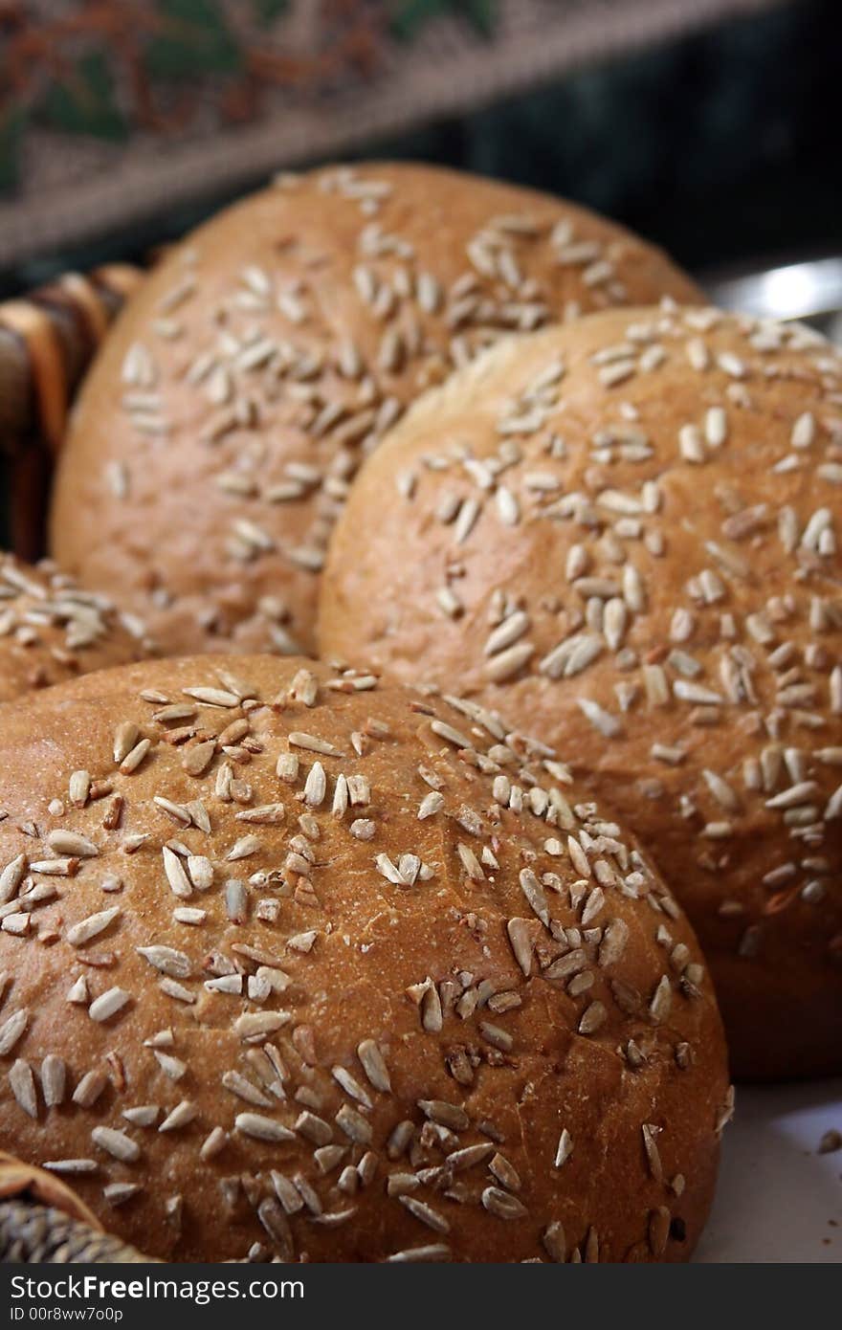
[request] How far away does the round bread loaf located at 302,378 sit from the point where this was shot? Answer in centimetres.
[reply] 52.1
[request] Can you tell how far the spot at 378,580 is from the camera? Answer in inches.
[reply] 18.4
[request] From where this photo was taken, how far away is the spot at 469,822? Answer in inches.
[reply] 15.9
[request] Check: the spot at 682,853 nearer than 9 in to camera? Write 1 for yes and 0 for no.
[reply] 0
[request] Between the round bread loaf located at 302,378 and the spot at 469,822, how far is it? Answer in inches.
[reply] 6.2
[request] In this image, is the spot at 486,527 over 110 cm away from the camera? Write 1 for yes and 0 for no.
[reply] 0
